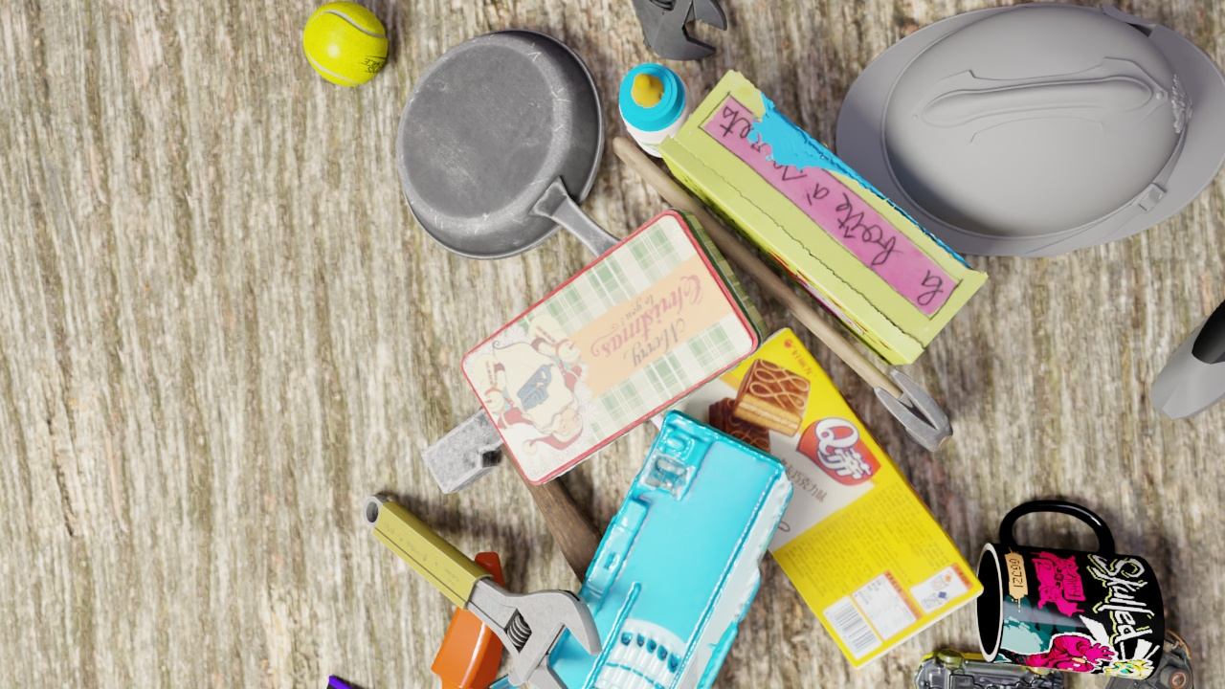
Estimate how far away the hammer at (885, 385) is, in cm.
64.6
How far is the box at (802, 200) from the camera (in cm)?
62.0
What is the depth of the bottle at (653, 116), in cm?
62.5
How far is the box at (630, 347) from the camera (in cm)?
62.0
